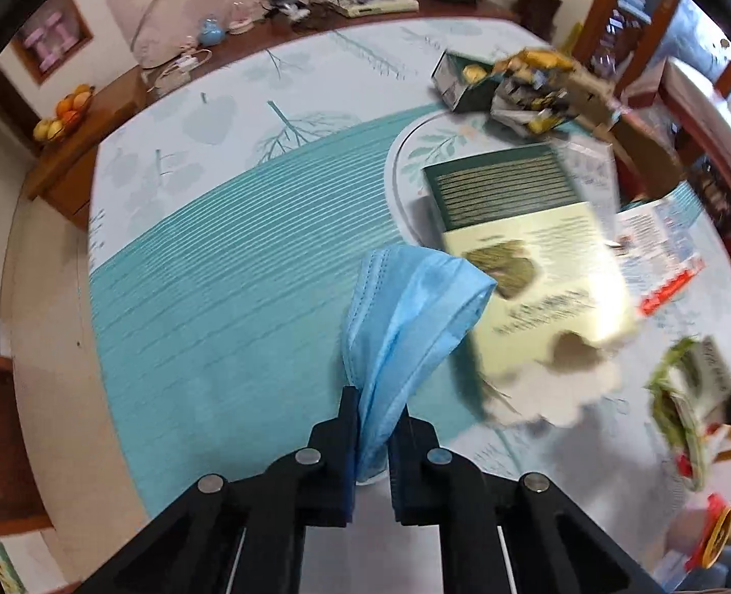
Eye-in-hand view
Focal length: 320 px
Operator: Which one is more distant from the lens: the spot at 290,291 or the blue face mask near 408,308?
Robot: The spot at 290,291.
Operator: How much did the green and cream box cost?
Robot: Can't tell from the photo.
Operator: Determine the distance from the spot at 346,431 to the spot at 164,435. A rough figure will do.
Robot: 6 inches.
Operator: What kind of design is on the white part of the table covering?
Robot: It has a plant-like design with branches and leaf shapes.
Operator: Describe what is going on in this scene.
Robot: A black gripper is holding a light blue, folded piece of material above a table with a teal and white covering. Boxes, packets and other items are gathered along the right side of the table. Behind it, there is a wooden surface with various small objects and some round orange and yellow items.
